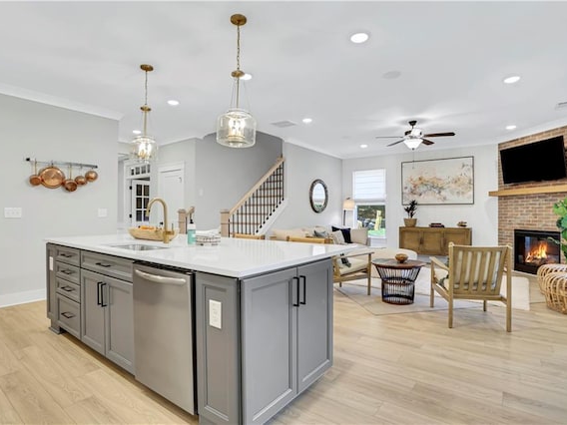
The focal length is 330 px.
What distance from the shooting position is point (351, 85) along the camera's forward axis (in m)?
4.11

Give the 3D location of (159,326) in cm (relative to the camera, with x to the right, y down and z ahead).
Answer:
(-75, 69, 197)

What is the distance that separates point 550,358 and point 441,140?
543 centimetres

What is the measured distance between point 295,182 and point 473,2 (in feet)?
16.6

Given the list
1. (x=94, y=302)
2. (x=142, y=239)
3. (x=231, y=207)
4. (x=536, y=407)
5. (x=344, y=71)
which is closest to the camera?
(x=536, y=407)

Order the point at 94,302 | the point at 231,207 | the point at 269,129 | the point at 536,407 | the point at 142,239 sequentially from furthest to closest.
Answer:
the point at 231,207, the point at 269,129, the point at 142,239, the point at 94,302, the point at 536,407

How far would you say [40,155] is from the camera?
440 centimetres

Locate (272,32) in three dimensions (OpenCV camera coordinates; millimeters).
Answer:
(-102, -1574, 2875)

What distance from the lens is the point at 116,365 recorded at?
2.54 m

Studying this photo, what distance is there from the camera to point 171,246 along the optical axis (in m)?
2.66

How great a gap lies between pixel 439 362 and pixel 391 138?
16.8ft

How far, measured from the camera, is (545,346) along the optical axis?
298 centimetres

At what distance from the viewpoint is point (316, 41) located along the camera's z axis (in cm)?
304

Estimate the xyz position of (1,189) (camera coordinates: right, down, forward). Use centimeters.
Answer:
(-356, -30, 408)

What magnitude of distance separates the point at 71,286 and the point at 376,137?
19.7 feet

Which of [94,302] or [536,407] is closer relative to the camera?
[536,407]

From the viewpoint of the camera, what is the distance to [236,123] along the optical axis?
2.88 metres

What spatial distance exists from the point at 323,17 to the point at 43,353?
3634mm

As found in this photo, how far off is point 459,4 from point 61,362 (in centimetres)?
417

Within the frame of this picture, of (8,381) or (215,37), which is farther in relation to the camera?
(215,37)

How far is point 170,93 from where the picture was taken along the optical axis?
4.34 m

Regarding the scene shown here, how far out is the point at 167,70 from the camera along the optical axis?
362 cm

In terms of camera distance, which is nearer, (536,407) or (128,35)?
(536,407)
